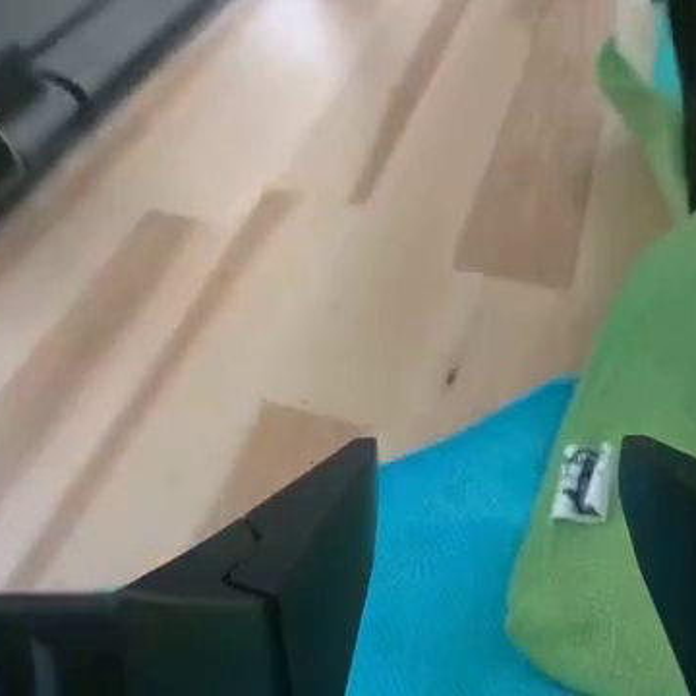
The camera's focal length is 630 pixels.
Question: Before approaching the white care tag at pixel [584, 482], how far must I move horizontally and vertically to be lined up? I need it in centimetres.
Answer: Shift 3.0cm right and 4.0cm down.

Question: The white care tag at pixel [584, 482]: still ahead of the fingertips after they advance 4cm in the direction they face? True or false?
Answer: true

